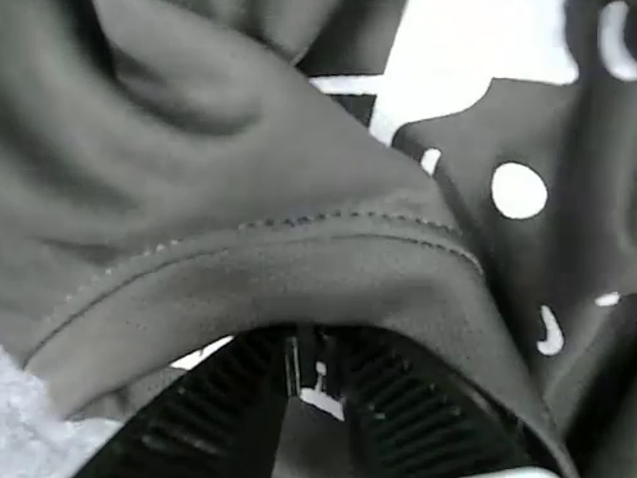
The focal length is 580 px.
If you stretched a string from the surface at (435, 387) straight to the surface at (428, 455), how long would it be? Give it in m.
0.015 meters.
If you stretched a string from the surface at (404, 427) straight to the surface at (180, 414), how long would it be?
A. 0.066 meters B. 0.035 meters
B
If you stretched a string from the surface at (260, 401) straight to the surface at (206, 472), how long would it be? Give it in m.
0.017 meters.
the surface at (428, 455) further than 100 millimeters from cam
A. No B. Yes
A
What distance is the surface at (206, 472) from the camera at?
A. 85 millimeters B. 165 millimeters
A
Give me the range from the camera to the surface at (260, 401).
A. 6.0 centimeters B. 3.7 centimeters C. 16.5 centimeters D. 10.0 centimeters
D
